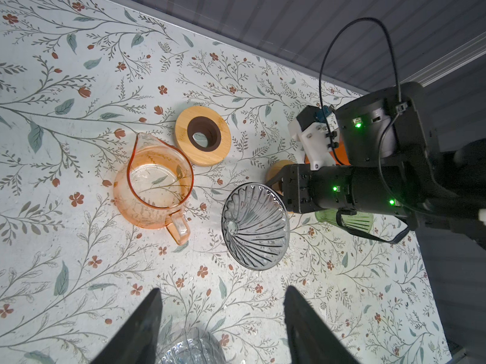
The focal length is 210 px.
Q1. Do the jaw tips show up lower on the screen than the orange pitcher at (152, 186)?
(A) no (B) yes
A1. B

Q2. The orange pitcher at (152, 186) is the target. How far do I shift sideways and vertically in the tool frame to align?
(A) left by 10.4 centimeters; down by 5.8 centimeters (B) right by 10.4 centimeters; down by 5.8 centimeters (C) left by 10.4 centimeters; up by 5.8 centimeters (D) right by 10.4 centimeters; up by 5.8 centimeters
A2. A

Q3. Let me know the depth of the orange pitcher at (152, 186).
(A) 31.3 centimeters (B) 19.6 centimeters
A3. A

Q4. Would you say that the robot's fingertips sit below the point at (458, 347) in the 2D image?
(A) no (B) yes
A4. A

